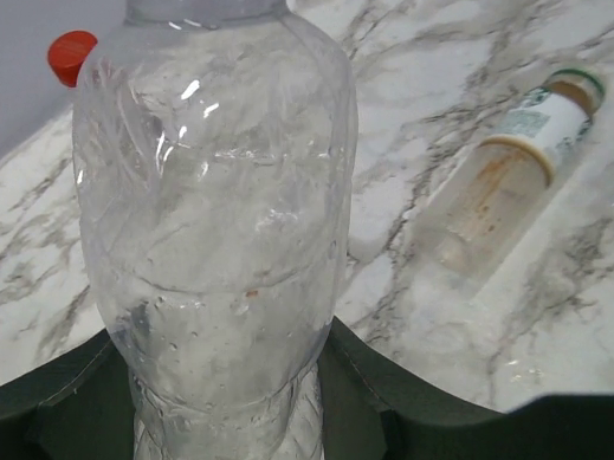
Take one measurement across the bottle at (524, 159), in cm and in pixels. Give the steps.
Physical size ≈ 16.3 cm
Edge pixels: (440, 262), (593, 76)
Size in the image = sqrt((593 - 440)^2 + (262 - 76)^2) = 241 px
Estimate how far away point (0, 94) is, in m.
0.52
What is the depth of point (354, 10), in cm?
48.4
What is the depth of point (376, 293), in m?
0.34
